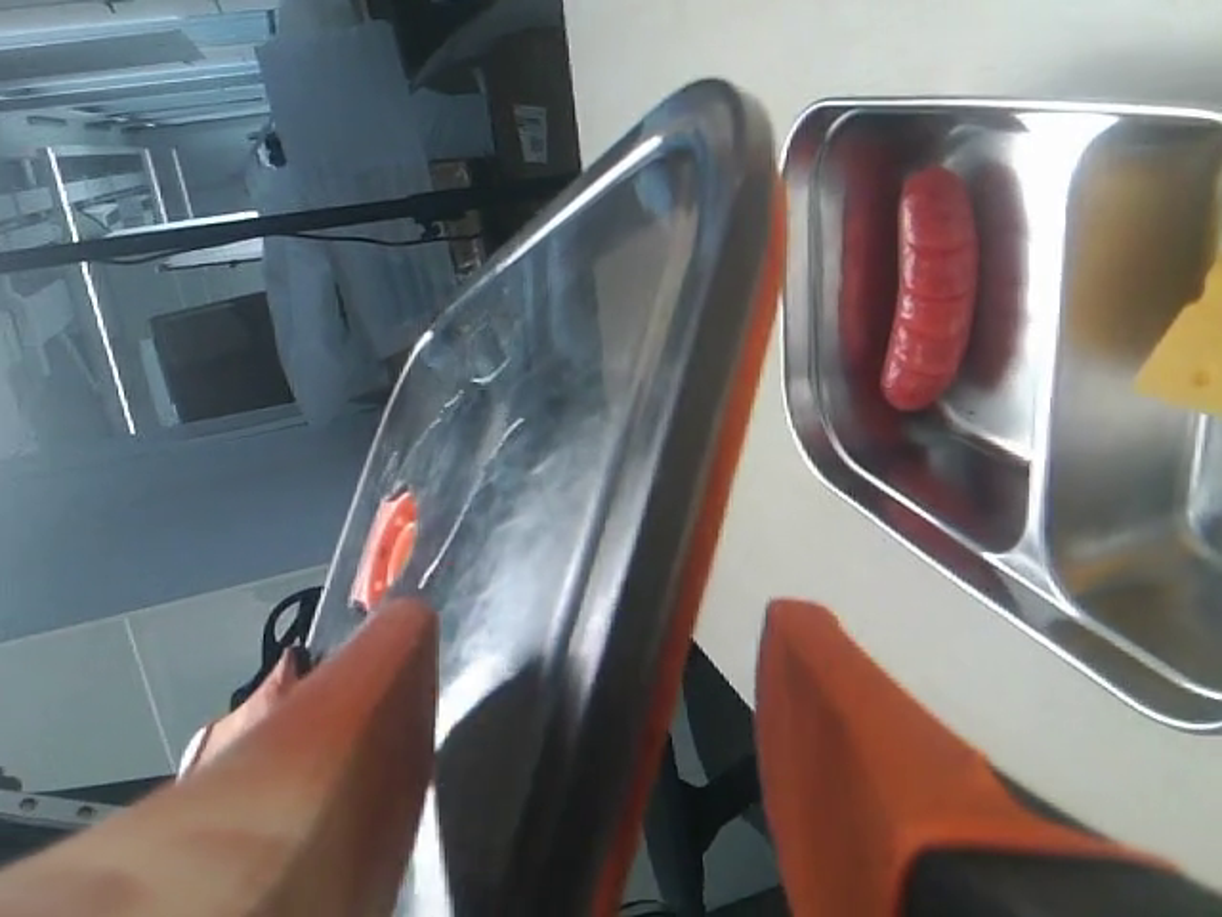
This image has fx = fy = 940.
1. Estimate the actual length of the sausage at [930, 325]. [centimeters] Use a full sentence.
Along its longest axis, the sausage at [930, 325] measures 9 cm.
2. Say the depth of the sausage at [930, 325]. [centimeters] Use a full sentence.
The distance from the camera to the sausage at [930, 325] is 37 cm.
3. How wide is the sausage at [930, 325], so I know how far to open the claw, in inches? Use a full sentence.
The sausage at [930, 325] measures 1 in across.
